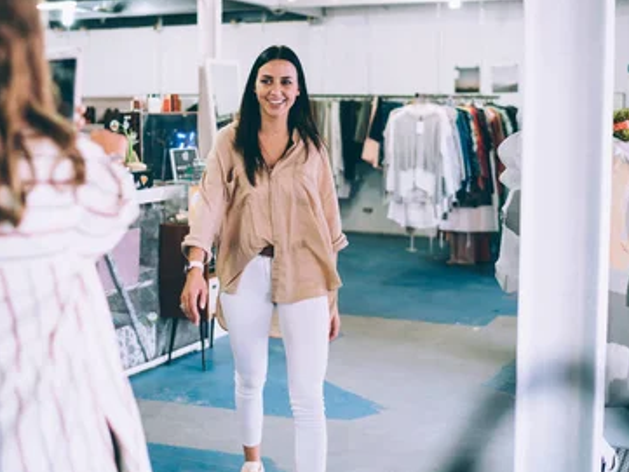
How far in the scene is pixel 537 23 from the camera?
261cm

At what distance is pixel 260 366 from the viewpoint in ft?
10.5

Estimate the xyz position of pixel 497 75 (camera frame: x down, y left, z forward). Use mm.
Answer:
(-1831, -2085, 11359)

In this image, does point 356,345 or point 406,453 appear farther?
point 356,345

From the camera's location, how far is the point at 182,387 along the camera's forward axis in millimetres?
5055

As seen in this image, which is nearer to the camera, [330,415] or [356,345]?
[330,415]

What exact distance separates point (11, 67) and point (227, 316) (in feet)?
5.99

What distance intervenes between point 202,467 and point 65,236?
2652 millimetres

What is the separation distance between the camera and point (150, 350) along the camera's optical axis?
5441 mm

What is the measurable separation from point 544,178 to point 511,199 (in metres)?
1.58

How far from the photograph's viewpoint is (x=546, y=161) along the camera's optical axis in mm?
2652

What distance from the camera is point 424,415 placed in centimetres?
466

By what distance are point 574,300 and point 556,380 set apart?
9.0 inches

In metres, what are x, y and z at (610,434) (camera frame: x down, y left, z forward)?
(0.80, -1.19, 4.06)

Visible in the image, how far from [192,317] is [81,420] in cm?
169

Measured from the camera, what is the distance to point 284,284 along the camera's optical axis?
3.00m

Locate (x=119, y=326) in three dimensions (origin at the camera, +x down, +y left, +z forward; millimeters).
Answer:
(485, 1043, 5233)

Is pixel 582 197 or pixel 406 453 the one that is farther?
pixel 406 453

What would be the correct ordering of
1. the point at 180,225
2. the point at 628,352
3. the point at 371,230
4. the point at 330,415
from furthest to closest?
1. the point at 371,230
2. the point at 180,225
3. the point at 330,415
4. the point at 628,352

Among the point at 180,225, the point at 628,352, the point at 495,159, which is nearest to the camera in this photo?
the point at 628,352

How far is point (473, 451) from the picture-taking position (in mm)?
4245

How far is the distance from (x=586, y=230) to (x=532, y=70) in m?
0.45

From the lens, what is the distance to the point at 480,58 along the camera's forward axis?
1153cm
